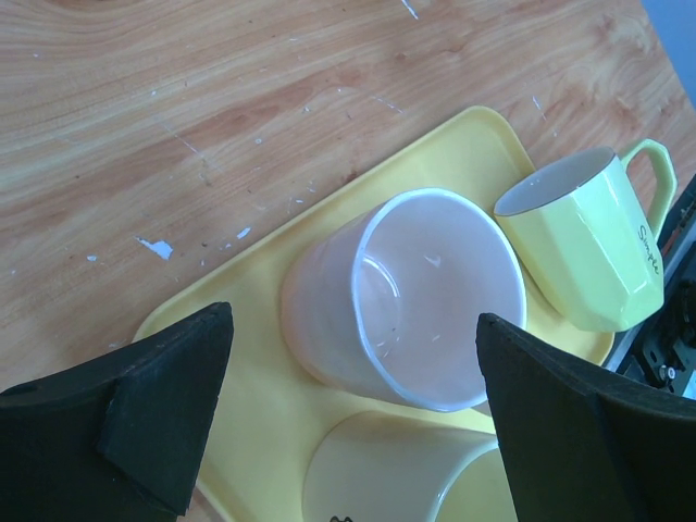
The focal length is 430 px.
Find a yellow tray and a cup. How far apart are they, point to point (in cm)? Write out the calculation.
Yellow tray: pixel (274, 413), depth ≈ 21.3 cm
Cup: pixel (573, 222), depth ≈ 25.3 cm
Gap across the image ≈ 19.9 cm
Depth gap = 25.3 - 21.3 = 4.0 cm
Total distance = √(gap across the image² + depth gap²) = √(19.9² + 4.0²) = 20.3 cm
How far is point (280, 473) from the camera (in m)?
0.209
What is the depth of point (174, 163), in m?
0.213
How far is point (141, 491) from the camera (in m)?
0.088
